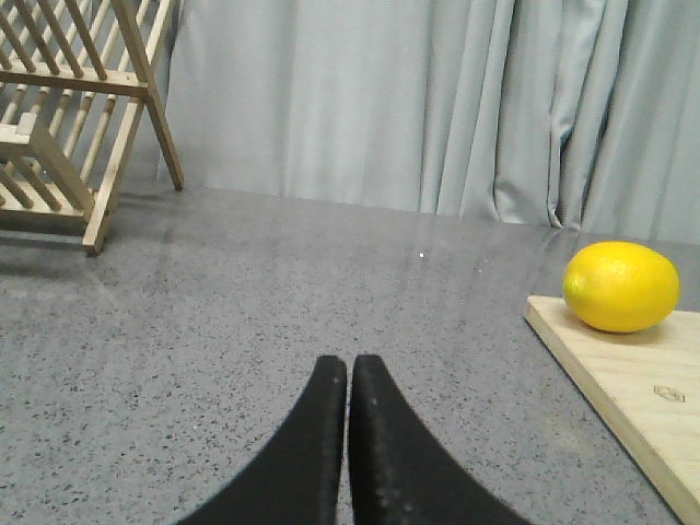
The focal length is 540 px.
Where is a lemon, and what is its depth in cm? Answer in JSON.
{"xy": [619, 287], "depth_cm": 36.7}
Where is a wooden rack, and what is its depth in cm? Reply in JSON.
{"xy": [78, 111], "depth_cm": 56.7}
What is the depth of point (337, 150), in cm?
76.8
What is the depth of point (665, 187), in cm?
79.1
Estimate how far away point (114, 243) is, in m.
0.513
